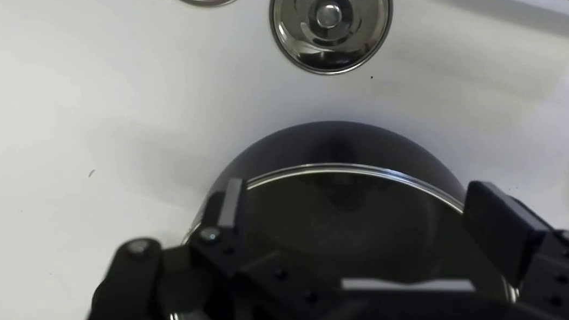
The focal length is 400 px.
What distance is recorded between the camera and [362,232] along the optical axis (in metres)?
0.36

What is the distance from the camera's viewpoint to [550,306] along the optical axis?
0.279 ft

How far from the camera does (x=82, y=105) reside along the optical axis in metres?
0.37

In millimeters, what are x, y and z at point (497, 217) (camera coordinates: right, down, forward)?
(74, 20, 140)

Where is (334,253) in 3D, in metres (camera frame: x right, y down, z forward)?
(0.046, 0.086, 0.368)

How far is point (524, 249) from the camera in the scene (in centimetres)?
12.7

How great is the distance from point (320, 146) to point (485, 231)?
5.21 inches

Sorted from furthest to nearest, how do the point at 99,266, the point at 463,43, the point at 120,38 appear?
the point at 99,266 > the point at 120,38 > the point at 463,43

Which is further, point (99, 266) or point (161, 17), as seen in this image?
point (99, 266)

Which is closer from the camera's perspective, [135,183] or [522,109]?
[522,109]

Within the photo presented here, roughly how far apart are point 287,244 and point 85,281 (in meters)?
0.28

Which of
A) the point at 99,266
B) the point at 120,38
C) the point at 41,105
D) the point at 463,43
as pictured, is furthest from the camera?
the point at 99,266

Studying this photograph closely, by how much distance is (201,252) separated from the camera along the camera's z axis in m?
0.11

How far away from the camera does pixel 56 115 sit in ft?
1.25

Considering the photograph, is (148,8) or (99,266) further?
(99,266)

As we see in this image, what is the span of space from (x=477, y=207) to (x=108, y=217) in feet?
1.27

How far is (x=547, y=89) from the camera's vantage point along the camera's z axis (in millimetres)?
313

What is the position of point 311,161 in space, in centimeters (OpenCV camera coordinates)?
(1.6, 0.1, 24.6)

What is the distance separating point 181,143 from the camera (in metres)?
0.38

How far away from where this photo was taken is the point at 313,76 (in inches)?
13.08

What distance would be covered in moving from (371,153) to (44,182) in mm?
352

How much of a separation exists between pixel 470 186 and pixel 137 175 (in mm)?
328

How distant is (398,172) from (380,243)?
0.14m
